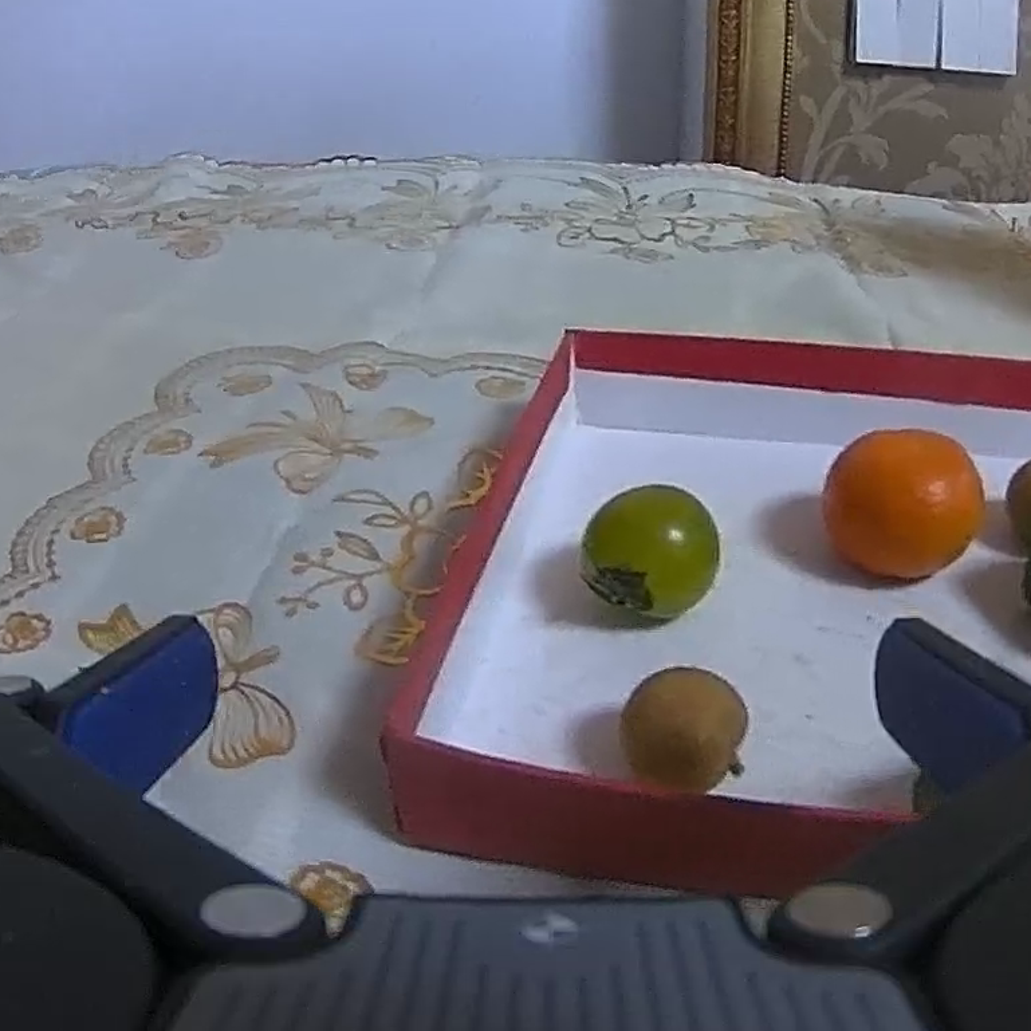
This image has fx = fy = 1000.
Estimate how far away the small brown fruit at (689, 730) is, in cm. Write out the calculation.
Actual size ≈ 2.6 cm
Edge pixels: (620, 719), (745, 740)
Size in the image = sqrt((745 - 620)^2 + (740 - 719)^2) = 127 px
Distance = focal length * actual size / size in the image = 1000 * 2.6 / 127 = 20.5 cm
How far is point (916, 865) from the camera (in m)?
0.06
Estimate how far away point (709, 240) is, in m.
0.53
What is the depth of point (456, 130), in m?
0.95
